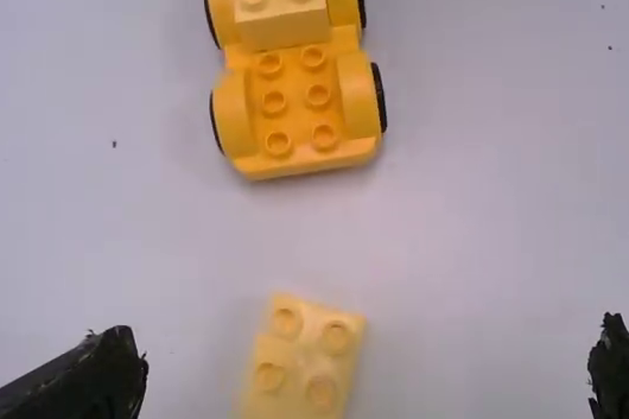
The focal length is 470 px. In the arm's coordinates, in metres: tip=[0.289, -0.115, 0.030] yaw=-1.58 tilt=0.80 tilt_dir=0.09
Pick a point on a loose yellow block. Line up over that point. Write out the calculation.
Loose yellow block: pixel (297, 383)
Spot straight below the gripper: (384, 352)
Error right in the image ≈ -0.025 m
Error up in the image ≈ -0.008 m
Image right, in the arm's axes = (cos(yaw), sin(yaw)) = (cos(-1.58), sin(-1.58)) = (-0.009, -1.000)
Image up, in the arm's axes = (-sin(yaw), cos(yaw)) = (1.000, -0.009)
Move = error right × image right + error up × image up = -0.025 × (-0.009, -1.000) + (-0.008) × (1.000, -0.009) = (-0.008, 0.025) m
Target = tip + move = (0.289, -0.115) + (-0.008, 0.025) = (0.281, -0.090) m
Distance to move = √((-0.008)² + 0.025²) = 0.026 m
Lined up before moving (within 0.02 m)? 0.026 ≥ 0.02, so no
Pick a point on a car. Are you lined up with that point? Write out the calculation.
Car: pixel (357, 91)
Spot straight below the gripper: (384, 352)
Error right in the image ≈ -0.005 m
Error up in the image ≈ 0.082 m
Image right, in the arm's axes = (cos(yaw), sin(yaw)) = (cos(-1.58), sin(-1.58)) = (-0.009, -1.000)
Image up, in the arm's axes = (-sin(yaw), cos(yaw)) = (1.000, -0.009)
Move = error right × image right + error up × image up = -0.005 × (-0.009, -1.000) + 0.082 × (1.000, -0.009) = (0.082, 0.004) m
Target = tip + move = (0.289, -0.115) + (0.082, 0.004) = (0.371, -0.111) m
Distance to move = √(0.082² + 0.004²) = 0.082 m
Lined up (within 0.02 m)? 0.082 ≥ 0.02, so no
